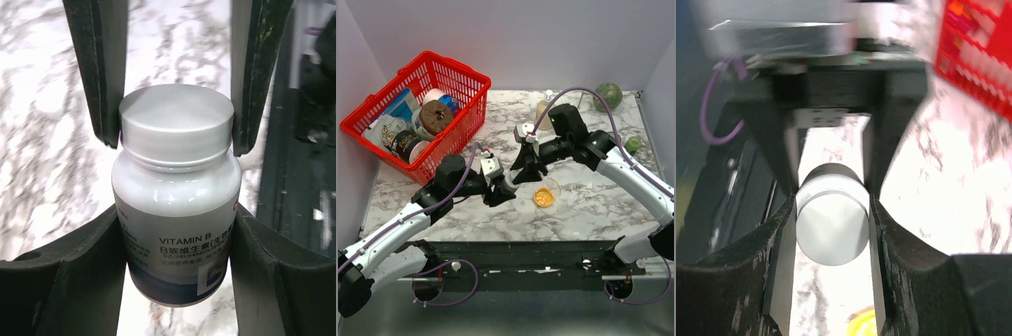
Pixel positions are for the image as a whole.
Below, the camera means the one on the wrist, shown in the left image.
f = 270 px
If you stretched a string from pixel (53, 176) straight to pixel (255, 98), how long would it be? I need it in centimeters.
34.9
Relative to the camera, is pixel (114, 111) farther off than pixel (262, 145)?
no
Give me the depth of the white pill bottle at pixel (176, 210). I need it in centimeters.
8.5
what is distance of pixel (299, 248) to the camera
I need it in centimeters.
7.9
